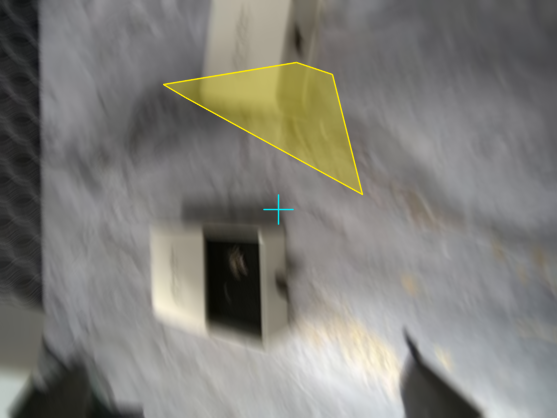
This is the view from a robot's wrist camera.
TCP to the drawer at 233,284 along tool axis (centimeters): 14.1
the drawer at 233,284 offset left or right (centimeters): left 1.5
